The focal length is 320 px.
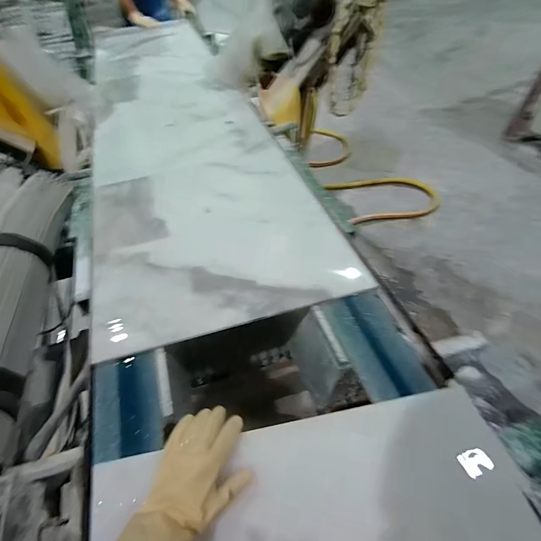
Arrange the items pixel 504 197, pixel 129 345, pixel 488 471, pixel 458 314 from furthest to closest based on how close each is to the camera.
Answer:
pixel 504 197 → pixel 458 314 → pixel 129 345 → pixel 488 471

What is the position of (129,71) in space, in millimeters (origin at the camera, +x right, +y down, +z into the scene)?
(-771, -1071, 1731)

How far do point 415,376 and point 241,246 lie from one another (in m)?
0.498

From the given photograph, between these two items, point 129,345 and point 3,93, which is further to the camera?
point 3,93

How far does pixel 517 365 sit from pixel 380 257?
71.1 centimetres

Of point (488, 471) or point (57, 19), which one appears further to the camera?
point (57, 19)

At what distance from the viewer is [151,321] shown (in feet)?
2.112

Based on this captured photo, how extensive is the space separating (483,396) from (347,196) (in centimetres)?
133.2

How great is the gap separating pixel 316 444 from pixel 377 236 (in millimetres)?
1576

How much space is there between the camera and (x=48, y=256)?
90.4cm

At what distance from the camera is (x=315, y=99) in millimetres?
1331

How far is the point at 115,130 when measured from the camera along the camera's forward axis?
115.4cm

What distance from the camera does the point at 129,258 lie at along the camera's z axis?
0.765 metres

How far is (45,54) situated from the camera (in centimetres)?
110.7

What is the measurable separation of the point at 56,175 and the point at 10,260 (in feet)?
1.276

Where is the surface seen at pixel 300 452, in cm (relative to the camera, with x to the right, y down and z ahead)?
(4.3, 28.1, 49.4)

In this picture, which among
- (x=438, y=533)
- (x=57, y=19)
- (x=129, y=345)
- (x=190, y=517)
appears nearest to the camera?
(x=190, y=517)

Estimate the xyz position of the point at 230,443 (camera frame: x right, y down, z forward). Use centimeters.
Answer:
(-6.2, 26.0, 47.2)

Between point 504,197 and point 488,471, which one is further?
point 504,197

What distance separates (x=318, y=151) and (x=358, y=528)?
1963mm

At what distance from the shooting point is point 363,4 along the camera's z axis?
1181 mm

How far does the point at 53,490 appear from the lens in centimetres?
50.2

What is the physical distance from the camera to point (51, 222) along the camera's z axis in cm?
94.5
